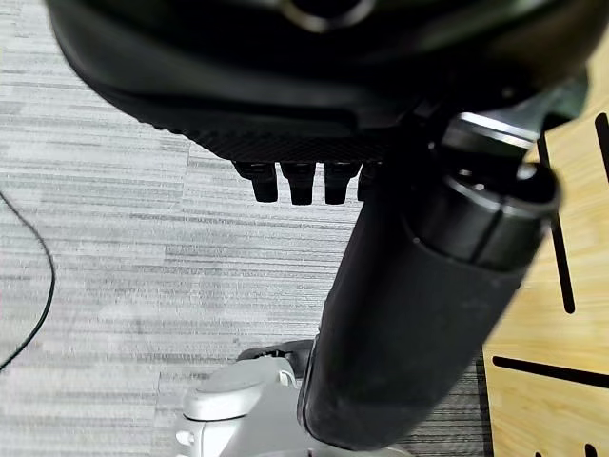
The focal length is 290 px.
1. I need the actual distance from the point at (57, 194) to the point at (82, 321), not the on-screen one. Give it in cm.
28.8 centimetres
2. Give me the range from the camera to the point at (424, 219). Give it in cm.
5.1 centimetres
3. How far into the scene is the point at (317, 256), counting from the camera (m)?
0.663 metres
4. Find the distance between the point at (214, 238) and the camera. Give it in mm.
649 millimetres
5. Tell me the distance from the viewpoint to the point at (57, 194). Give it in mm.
635 millimetres
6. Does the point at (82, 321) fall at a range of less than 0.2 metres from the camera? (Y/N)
N
